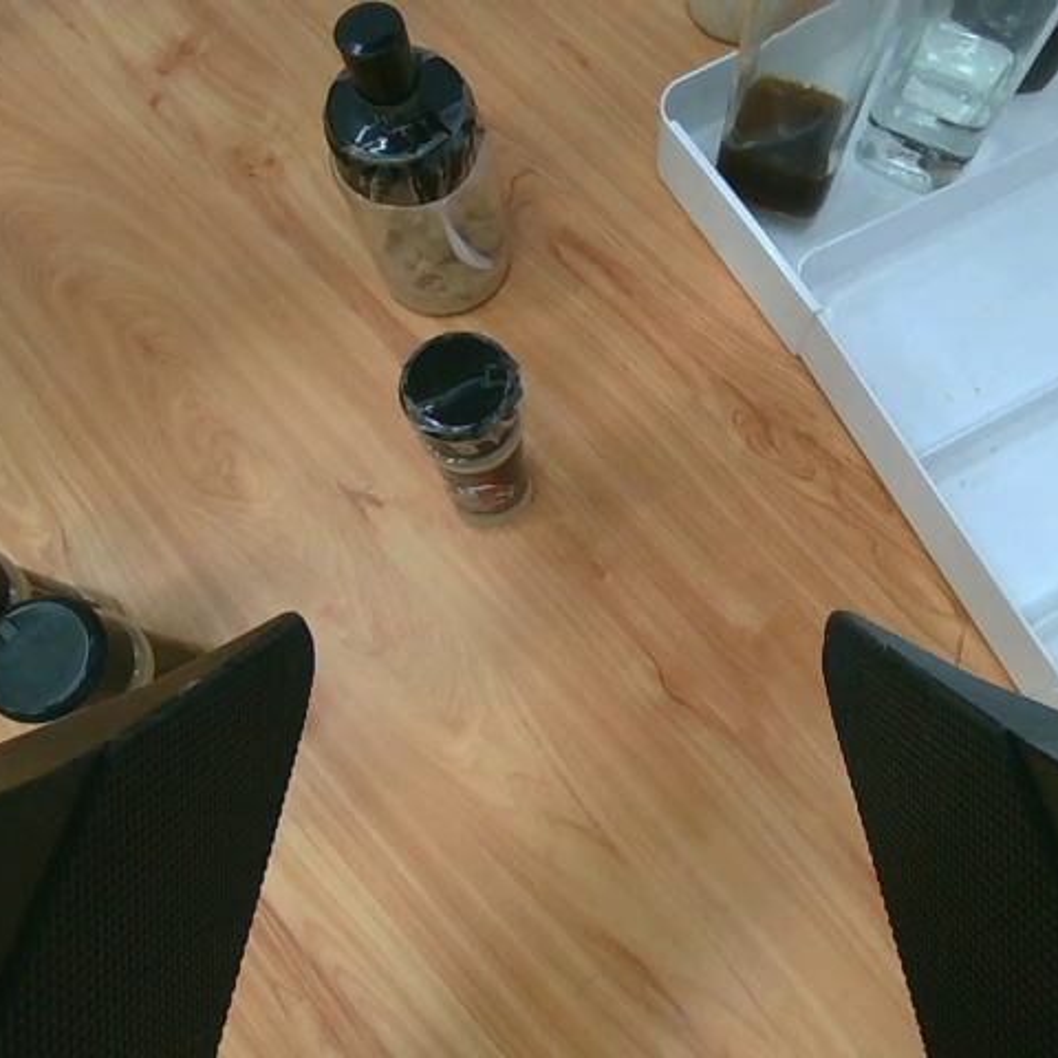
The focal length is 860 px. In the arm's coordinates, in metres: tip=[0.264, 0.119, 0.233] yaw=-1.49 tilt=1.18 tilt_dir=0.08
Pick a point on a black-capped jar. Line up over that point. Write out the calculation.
Black-capped jar: pixel (58, 655)
Going straight down, the gripper lands at: (573, 736)
Offset right in the image ≈ -0.161 m
Offset up in the image ≈ 0.017 m
Image right, in the arm's axes = (cos(yaw), sin(yaw)) = (cos(-1.49), sin(-1.49)) = (0.081, -0.997)
Image up, in the arm's axes = (-sin(yaw), cos(yaw)) = (0.997, 0.081)
Move = offset right × image right + offset up × image up = -0.161 × (0.081, -0.997) + 0.017 × (0.997, 0.081) = (0.004, 0.162) m
New position = tip + move = (0.264, 0.119) + (0.004, 0.162) = (0.268, 0.281) m
Distance to move = √(0.004² + 0.162²) = 0.162 m
Lined up before the move (within 0.02 m)? 0.162 ≥ 0.02, so no
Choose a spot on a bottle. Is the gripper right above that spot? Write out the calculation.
Bottle: pixel (411, 144)
Going straight down, the gripper lands at: (573, 736)
Offset right in the image ≈ -0.059 m
Offset up in the image ≈ 0.202 m
Image right, in the arm's axes = (cos(yaw), sin(yaw)) = (cos(-1.49), sin(-1.49)) = (0.081, -0.997)
Image up, in the arm's axes = (-sin(yaw), cos(yaw)) = (0.997, 0.081)
Move = offset right × image right + offset up × image up = -0.059 × (0.081, -0.997) + 0.202 × (0.997, 0.081) = (0.197, 0.075) m
New position = tip + move = (0.264, 0.119) + (0.197, 0.075) = (0.461, 0.194) m
Distance to move = √(0.197² + 0.075²) = 0.211 m
Lined up (within 0.02 m)? 0.211 ≥ 0.02, so no
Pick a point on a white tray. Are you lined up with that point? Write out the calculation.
White tray: pixel (1041, 342)
Going straight down, the gripper lands at: (573, 736)
Offset right in the image ≈ 0.221 m
Offset up in the image ≈ 0.177 m
Image right, in the arm's axes = (cos(yaw), sin(yaw)) = (cos(-1.49), sin(-1.49)) = (0.081, -0.997)
Image up, in the arm's axes = (-sin(yaw), cos(yaw)) = (0.997, 0.081)
Move = offset right × image right + offset up × image up = 0.221 × (0.081, -0.997) + 0.177 × (0.997, 0.081) = (0.194, -0.206) m
New position = tip + move = (0.264, 0.119) + (0.194, -0.206) = (0.458, -0.087) m
Distance to move = √(0.194² + (-0.206)²) = 0.283 m
Lined up (within 0.02 m)? 0.283 ≥ 0.02, so no
